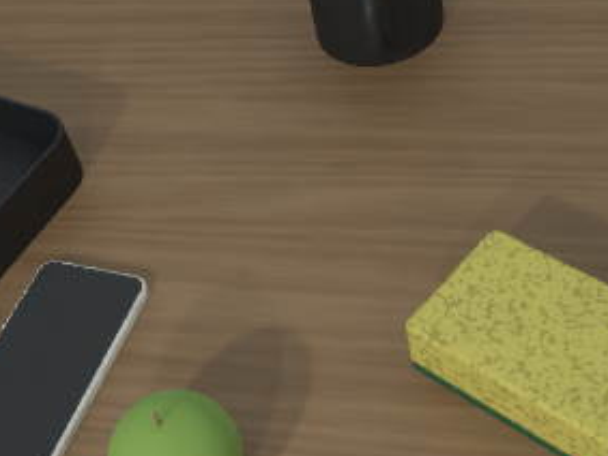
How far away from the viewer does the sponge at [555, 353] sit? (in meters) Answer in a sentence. Seen from the camera, the sponge at [555, 353] lies at a depth of 0.527 m.
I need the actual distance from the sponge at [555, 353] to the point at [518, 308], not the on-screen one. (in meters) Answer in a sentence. The 3D distance between the sponge at [555, 353] and the point at [518, 308] comes to 0.030 m.
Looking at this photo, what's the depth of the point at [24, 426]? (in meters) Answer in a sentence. The point at [24, 426] is at a depth of 0.585 m.
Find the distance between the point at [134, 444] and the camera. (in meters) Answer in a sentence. The point at [134, 444] lies at roughly 0.510 m from the camera.
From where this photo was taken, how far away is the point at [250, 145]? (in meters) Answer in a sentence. Seen from the camera, the point at [250, 145] lies at a depth of 0.706 m.
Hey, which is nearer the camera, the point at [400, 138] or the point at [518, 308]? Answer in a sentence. In this photo, of the point at [400, 138] and the point at [518, 308], the one closer to the camera is the point at [518, 308].
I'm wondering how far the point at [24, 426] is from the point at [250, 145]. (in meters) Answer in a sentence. The distance of the point at [250, 145] from the point at [24, 426] is about 0.224 m.
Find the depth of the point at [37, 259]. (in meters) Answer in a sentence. Seen from the camera, the point at [37, 259] lies at a depth of 0.673 m.
